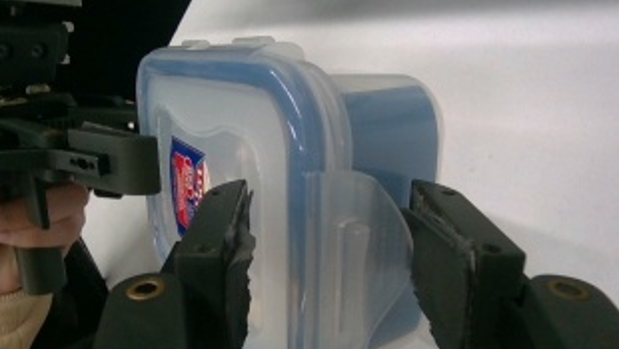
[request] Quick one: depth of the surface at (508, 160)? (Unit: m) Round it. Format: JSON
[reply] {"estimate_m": 0.16}
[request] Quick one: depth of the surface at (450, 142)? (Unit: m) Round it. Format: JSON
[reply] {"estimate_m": 0.18}
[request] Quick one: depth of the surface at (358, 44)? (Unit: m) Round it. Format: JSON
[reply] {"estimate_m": 0.25}
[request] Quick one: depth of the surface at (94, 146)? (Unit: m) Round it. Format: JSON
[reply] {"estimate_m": 0.17}
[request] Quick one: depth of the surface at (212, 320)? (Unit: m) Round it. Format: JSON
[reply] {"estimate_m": 0.07}
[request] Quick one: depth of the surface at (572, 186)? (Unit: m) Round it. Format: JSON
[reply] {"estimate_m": 0.14}
